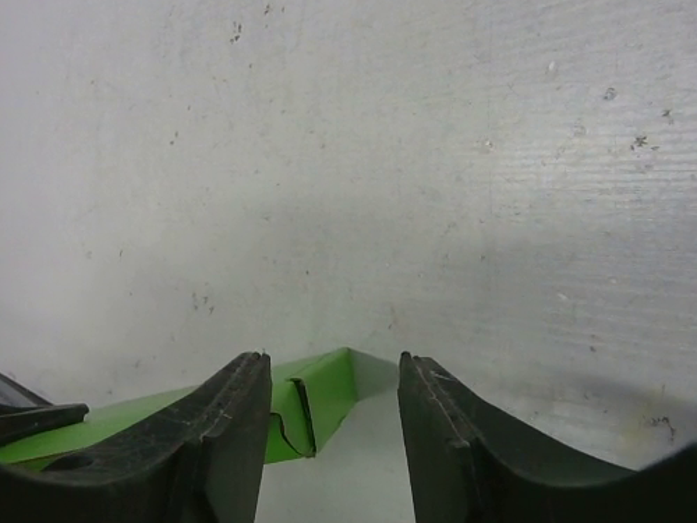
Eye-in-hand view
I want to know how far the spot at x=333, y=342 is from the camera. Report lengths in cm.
Approximately 25.0cm
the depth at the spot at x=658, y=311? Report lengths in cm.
Approximately 16.3cm
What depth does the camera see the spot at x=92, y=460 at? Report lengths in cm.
Approximately 7.5cm
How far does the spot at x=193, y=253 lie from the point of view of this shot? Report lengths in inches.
Approximately 12.8in
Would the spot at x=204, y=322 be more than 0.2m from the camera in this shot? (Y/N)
Y
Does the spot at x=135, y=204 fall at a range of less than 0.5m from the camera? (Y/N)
Y
